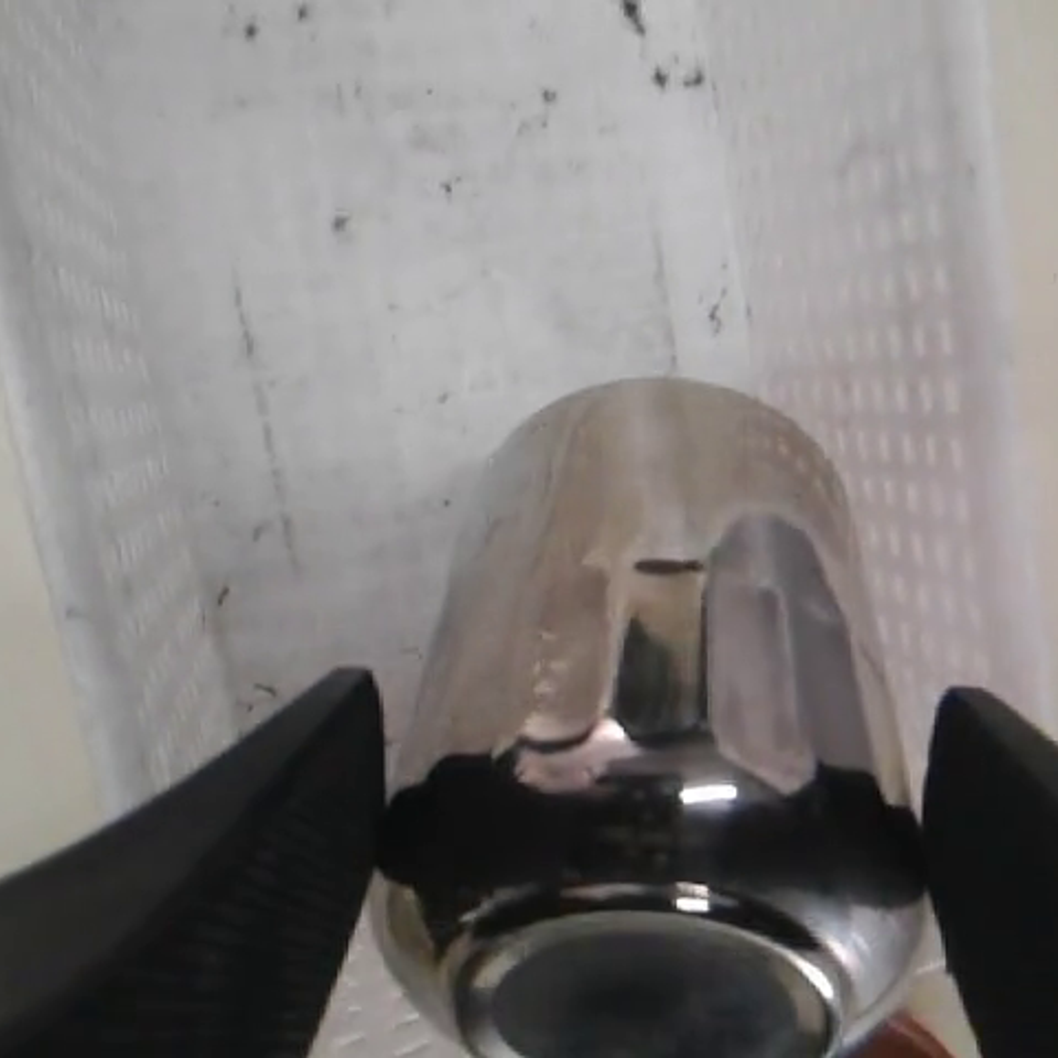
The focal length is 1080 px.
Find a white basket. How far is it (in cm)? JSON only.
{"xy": [170, 355], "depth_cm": 22.4}
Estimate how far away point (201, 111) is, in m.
0.22
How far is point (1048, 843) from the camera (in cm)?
9.5
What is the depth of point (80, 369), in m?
0.22
